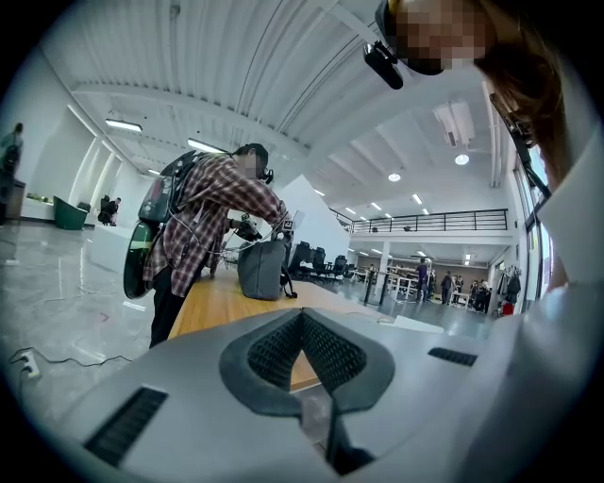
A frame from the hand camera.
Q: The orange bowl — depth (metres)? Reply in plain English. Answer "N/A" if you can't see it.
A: N/A
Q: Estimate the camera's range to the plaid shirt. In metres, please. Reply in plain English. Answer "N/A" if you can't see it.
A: Along the camera's viewing axis, the plaid shirt is 0.55 m out.
